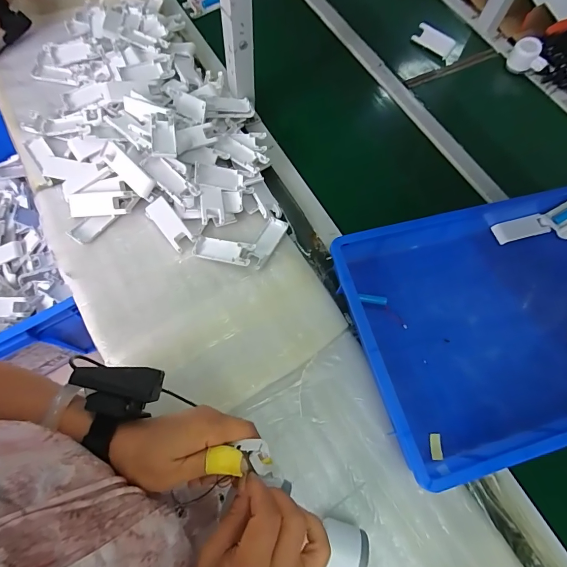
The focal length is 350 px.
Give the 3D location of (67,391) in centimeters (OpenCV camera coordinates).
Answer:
(-19.3, 9.6, 31.4)

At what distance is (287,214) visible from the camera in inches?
25.19

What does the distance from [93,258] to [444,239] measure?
608 millimetres

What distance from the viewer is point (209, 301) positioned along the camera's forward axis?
1.867 ft

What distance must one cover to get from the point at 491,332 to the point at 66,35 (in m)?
1.029

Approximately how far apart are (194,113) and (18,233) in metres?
0.458

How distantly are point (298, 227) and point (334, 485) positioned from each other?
0.410 metres

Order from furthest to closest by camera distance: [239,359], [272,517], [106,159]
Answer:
[106,159] > [239,359] > [272,517]

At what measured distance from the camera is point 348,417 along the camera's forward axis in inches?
20.57

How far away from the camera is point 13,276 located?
0.696m

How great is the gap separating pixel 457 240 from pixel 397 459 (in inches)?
15.15

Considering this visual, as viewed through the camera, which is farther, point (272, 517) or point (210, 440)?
point (210, 440)

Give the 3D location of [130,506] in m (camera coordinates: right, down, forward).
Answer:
(-0.111, 0.161, 0.254)

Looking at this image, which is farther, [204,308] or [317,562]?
[204,308]

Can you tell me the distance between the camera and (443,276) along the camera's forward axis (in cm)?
61.4

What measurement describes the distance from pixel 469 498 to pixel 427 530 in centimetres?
7.5

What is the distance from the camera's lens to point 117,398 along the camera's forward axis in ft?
0.961

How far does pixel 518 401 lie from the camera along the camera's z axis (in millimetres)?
546

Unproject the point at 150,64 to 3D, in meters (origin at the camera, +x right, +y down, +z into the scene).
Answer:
(-0.263, -0.433, 0.695)

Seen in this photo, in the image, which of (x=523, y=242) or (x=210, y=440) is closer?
(x=210, y=440)

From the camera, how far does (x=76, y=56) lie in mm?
718

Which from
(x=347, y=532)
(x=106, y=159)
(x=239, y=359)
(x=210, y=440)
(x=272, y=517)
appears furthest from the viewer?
(x=106, y=159)

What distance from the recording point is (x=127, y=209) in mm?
610
